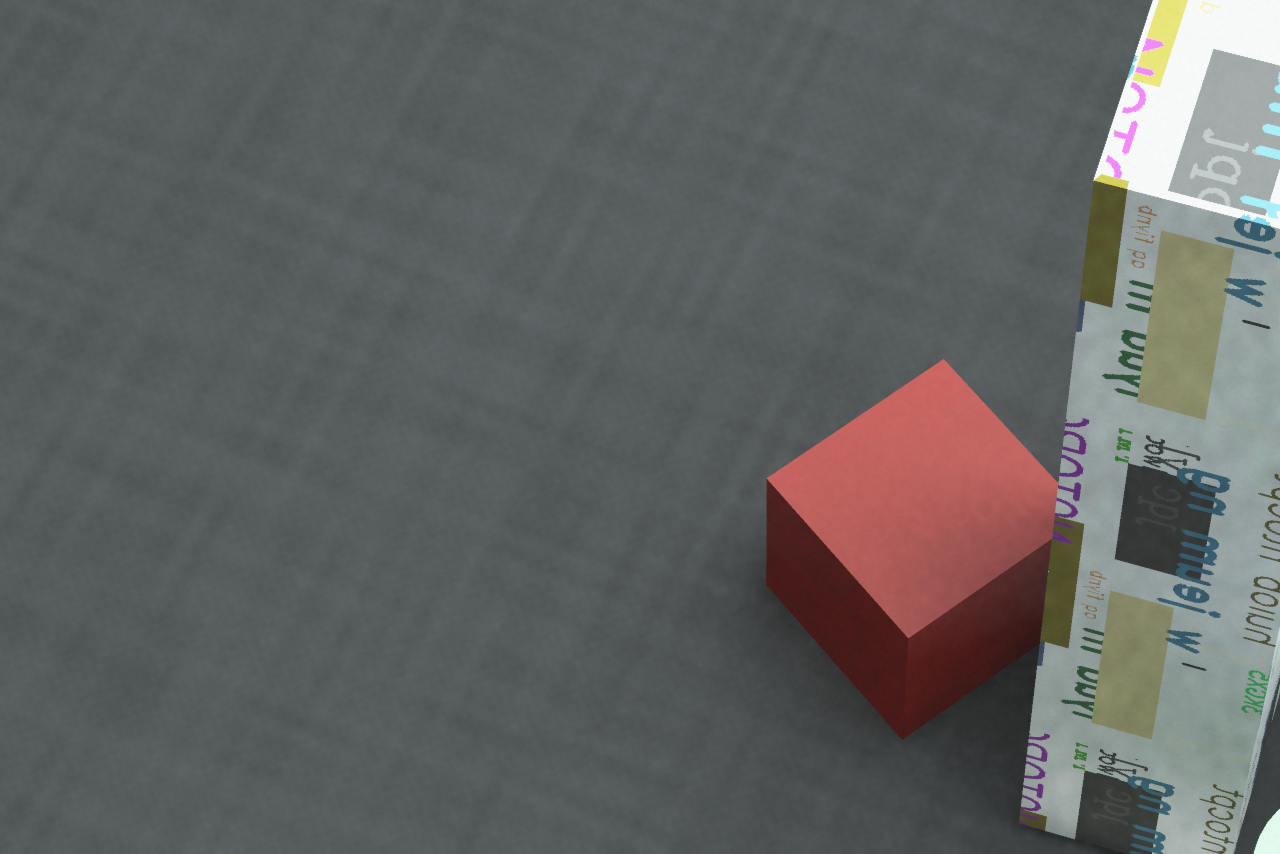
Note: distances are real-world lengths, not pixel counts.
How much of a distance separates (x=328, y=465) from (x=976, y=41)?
0.15 meters

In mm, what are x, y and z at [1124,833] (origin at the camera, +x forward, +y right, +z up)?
(790, 83, -69)

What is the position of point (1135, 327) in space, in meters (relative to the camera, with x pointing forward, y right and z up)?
(0.652, 0.070, 0.014)

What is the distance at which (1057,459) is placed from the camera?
83.8 cm

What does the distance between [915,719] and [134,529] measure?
14.5cm

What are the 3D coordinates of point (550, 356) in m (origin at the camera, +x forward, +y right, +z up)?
(0.852, -0.016, 0.013)

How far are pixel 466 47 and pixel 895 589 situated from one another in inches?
6.43

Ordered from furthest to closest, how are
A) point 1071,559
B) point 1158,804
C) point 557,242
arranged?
1. point 557,242
2. point 1158,804
3. point 1071,559

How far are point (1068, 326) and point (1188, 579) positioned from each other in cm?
15.0

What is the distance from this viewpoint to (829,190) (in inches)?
34.19

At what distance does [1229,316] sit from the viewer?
641 mm

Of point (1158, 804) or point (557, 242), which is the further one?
point (557, 242)

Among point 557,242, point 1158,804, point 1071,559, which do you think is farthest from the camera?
point 557,242

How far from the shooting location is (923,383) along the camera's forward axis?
2.631 feet

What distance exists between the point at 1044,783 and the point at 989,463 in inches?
2.19

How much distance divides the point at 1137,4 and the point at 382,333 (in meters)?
0.16

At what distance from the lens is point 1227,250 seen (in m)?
0.63

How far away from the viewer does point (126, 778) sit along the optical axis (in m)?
0.81

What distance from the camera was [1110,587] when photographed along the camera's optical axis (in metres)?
0.72

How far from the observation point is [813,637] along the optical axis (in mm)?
821

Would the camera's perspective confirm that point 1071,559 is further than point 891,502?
No

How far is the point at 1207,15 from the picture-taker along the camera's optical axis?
0.64 metres
